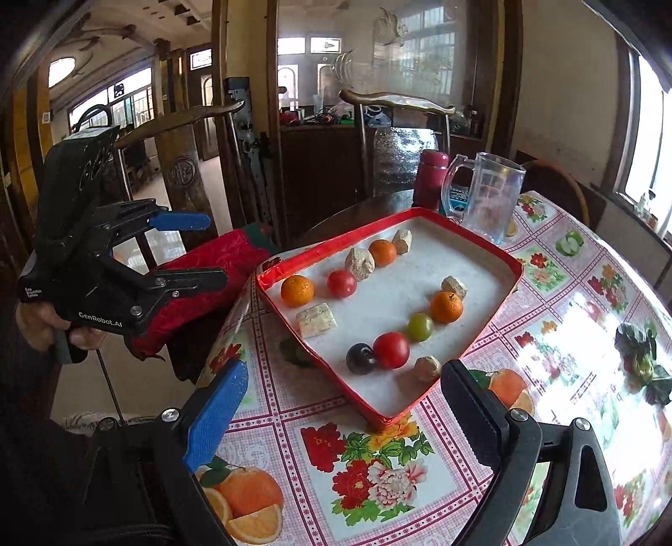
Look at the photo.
Of the pair the dark plum at (360, 358) and the red cushion at (213, 253), the one farther out is the red cushion.
In this photo, of the maroon flask at (430, 174) and the red-rimmed tray at (514, 269), the more distant one is the maroon flask.
From the viewpoint of this photo, the spot at (473, 296) is 11.7 in away.
Along the camera's viewing axis, the green fruit at (420, 326) is 9.4 in out.
Between the spot at (139, 366) and the spot at (334, 480), the one lying at greater depth is the spot at (139, 366).
